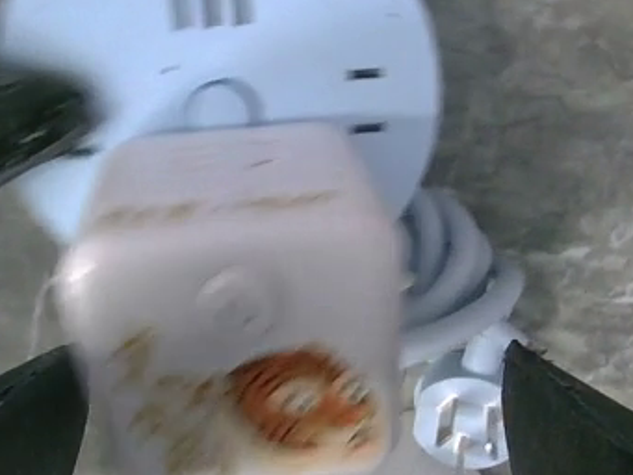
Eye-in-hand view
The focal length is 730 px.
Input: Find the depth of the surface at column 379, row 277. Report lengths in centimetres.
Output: Around 12.0 cm.
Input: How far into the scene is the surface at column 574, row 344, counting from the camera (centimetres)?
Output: Around 22.6 cm.
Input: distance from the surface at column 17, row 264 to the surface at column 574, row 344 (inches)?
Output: Around 9.2 in.
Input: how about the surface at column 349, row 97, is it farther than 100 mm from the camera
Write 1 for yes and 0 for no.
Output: 1
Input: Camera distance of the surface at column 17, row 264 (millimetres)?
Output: Around 322 mm.
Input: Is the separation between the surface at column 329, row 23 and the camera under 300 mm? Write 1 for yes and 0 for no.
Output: 1
